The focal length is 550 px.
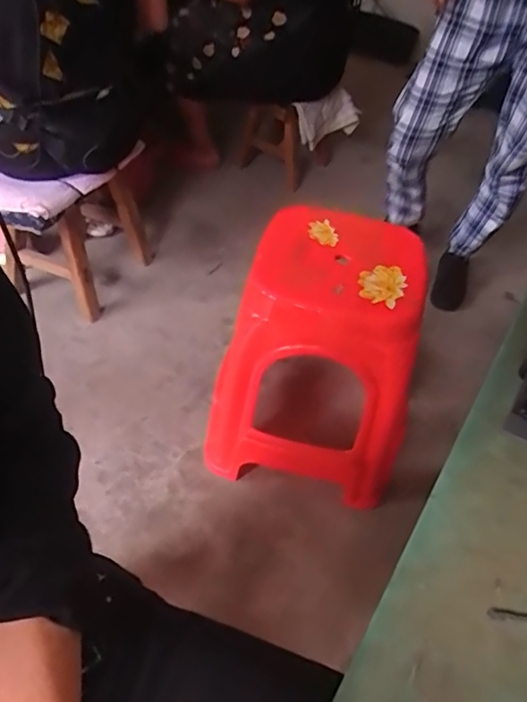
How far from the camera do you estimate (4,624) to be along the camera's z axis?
0.28 m

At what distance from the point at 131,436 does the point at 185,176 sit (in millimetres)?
1156

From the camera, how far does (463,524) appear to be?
18.98 inches

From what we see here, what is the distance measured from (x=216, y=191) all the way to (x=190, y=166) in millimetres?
148

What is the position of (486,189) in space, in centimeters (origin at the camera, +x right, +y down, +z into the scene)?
(57.2, -41.6, 141.6)

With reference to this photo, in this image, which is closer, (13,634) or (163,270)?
(13,634)

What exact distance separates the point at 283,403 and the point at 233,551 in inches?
18.49

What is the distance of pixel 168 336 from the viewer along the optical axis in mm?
1472

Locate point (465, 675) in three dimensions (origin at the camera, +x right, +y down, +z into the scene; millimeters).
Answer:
(148, 237, 404)

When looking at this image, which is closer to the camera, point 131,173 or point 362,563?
point 362,563

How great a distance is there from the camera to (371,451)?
1115mm

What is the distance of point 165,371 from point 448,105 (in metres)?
0.94

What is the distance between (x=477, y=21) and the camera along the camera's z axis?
132.4 cm

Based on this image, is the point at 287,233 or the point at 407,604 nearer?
the point at 407,604

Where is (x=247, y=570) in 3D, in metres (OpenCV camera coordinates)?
(-0.031, 0.417, 1.050)

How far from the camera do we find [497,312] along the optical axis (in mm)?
1589

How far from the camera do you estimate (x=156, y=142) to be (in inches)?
78.28

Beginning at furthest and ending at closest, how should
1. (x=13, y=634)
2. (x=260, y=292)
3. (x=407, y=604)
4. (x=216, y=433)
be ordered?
1. (x=216, y=433)
2. (x=260, y=292)
3. (x=407, y=604)
4. (x=13, y=634)

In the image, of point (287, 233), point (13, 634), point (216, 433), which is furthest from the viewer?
point (216, 433)

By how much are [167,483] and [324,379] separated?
46.4 centimetres

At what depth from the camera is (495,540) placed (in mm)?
476

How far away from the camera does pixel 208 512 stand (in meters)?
1.11

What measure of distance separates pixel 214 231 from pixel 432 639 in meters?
1.67
